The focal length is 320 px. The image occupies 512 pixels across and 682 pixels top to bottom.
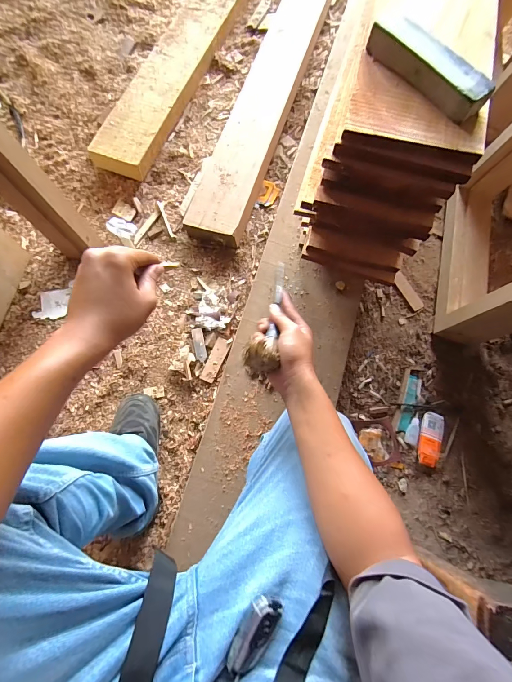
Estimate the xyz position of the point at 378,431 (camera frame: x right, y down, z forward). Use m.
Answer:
(0.299, 0.221, 0.789)

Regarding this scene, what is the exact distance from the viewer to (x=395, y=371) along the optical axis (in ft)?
2.711

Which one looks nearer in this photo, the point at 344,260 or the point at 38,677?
the point at 38,677

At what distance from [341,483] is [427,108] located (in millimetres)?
539

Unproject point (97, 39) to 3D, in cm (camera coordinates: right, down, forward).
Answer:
(-51.2, -97.4, 104.5)

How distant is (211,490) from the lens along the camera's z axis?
2.287 ft

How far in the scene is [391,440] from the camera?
785mm

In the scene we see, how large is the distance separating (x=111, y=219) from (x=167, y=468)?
0.666 meters

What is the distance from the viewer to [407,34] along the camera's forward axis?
1.508 feet

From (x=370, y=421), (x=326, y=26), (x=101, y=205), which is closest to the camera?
(x=370, y=421)

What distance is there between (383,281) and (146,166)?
72.7 centimetres

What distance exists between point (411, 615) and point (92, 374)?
0.762 m

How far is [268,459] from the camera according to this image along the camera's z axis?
18.56 inches

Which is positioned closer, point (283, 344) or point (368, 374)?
point (283, 344)

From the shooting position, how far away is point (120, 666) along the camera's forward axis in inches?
12.44

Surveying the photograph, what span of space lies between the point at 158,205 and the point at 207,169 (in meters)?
0.174

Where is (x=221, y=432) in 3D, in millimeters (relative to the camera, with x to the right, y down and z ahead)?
(-77, 205, 726)

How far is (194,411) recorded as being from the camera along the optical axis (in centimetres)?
75.8

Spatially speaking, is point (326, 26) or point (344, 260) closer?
point (344, 260)

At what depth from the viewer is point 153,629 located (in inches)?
13.24

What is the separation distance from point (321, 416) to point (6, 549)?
0.336m

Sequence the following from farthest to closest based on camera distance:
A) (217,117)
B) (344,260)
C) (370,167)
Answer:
(217,117), (344,260), (370,167)

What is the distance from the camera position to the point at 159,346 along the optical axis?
0.814m
